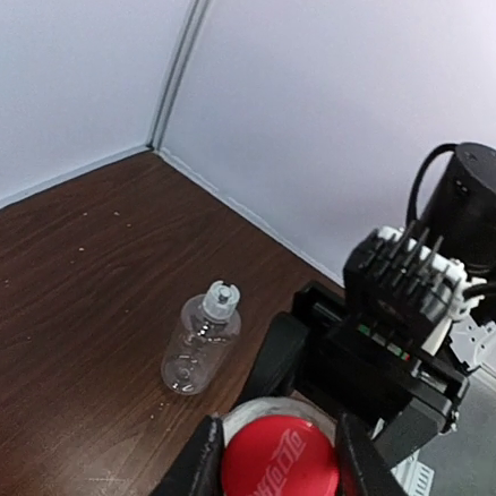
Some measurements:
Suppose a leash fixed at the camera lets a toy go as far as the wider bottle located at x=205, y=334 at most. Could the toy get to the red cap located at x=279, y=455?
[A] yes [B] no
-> A
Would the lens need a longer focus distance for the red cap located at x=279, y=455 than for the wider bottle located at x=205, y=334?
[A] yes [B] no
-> B
